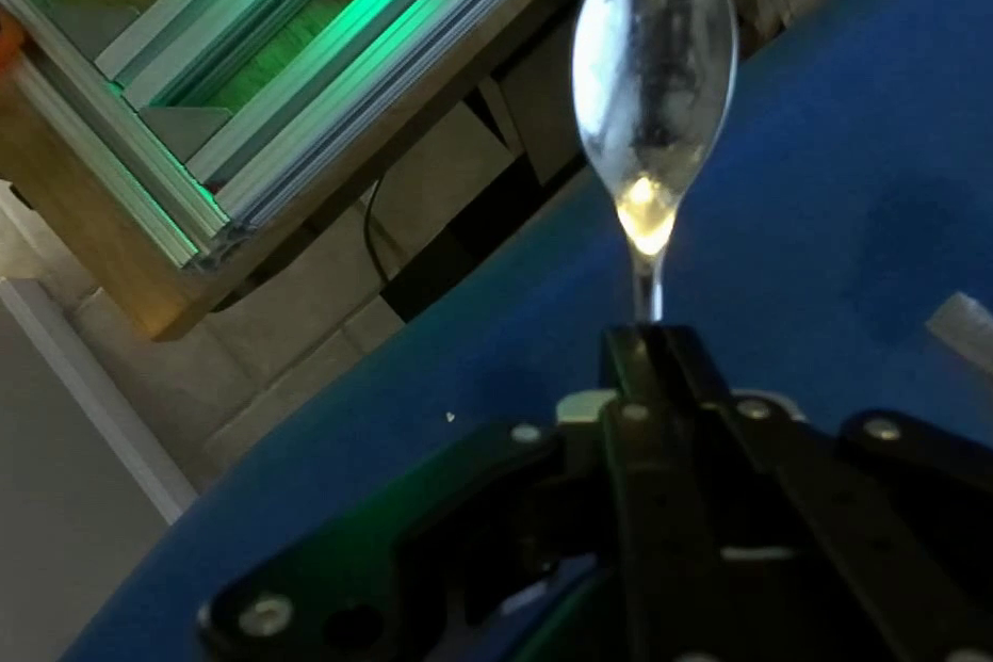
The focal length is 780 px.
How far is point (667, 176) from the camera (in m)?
0.168
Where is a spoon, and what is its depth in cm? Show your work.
Position in the image: (654, 64)
Endpoints: (579, 125), (721, 125)
Size in the image = 721 - 579 = 142 px
True size ≈ 3.0 cm
Distance from the camera = focal length · true size / size in the image = 780 · 3.0 / 142 = 16.5 cm
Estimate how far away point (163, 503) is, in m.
1.121
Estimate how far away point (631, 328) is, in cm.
16.6
